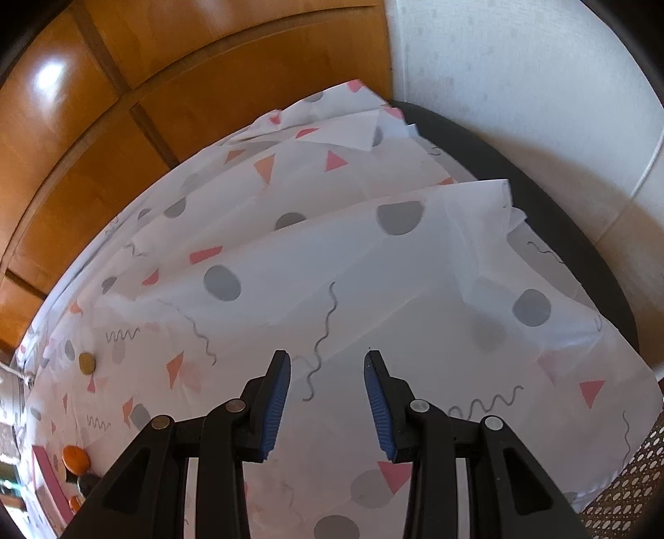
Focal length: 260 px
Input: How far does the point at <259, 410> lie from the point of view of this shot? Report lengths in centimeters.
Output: 7.2
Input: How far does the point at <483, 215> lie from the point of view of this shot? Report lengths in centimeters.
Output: 14.7
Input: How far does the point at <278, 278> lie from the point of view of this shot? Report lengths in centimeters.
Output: 17.8
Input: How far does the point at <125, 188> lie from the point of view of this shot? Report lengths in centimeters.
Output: 26.7
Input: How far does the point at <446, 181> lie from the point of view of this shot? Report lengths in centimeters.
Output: 22.6
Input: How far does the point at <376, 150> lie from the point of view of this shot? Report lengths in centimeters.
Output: 24.4
